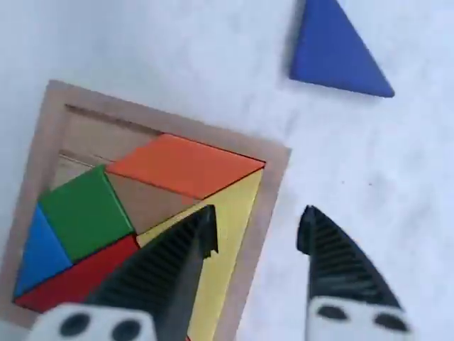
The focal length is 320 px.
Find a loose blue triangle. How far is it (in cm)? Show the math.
Position in the image: (333, 53)
Opposite edges: (336, 88), (349, 20)
Size in the image = √((349 - 336)² + (88 - 20)²) = 69 px
Physical size ≈ 3.0 cm
Distance = focal length × physical size / size in the image = 320 × 3.0 / 69 = 13.9 cm
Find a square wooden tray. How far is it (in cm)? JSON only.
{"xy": [274, 192], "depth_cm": 14.6}
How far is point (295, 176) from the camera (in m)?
0.154
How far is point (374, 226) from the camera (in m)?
0.154
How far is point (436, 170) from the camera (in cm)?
15.2
